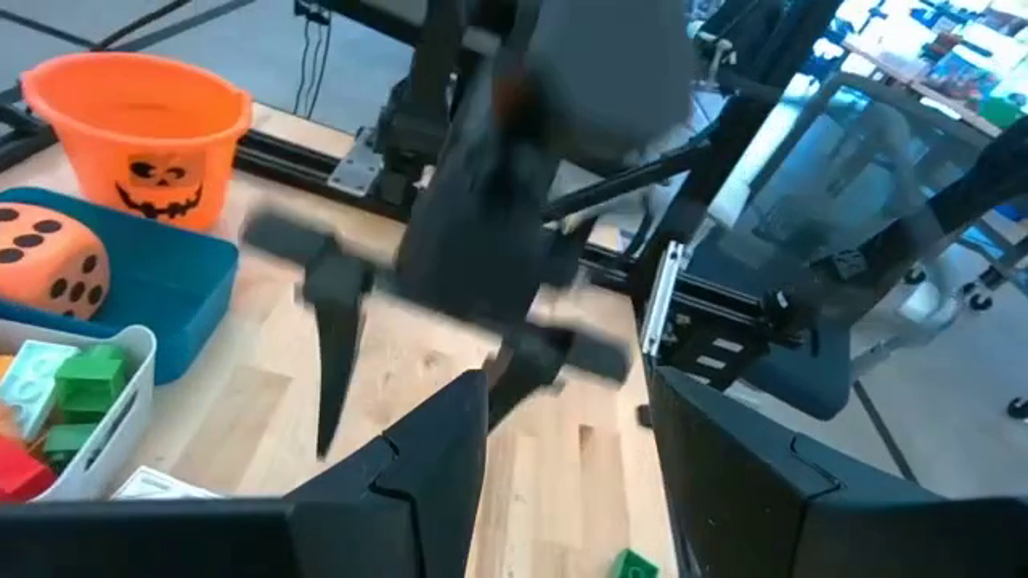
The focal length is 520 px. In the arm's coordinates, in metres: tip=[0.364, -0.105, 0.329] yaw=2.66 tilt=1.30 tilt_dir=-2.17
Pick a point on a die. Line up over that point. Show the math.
Die: at (55, 264)
Spot straight below the gripper: below the picture
Offset right in the picture: about -0.278 m
Offset up in the picture: about 0.240 m
Picture right, in the arm's axes = (cos(yaw), sin(yaw)) = (cos(2.66), sin(2.66)) = (-0.886, 0.463)
Picture up, in the arm's axes = (-sin(yaw), cos(yaw)) = (-0.463, -0.886)
Move = offset right * picture right + offset up * picture up = -0.278 * (-0.886, 0.463) + 0.240 * (-0.463, -0.886) = (0.135, -0.341) m
New position = tip + move = (0.364, -0.105) + (0.135, -0.341) = (0.499, -0.446) m
Distance to move = sqrt(0.135^2 + (-0.341)^2) = 0.367 m
Already lined up (within 0.02 m)? 0.367 >= 0.02, so no
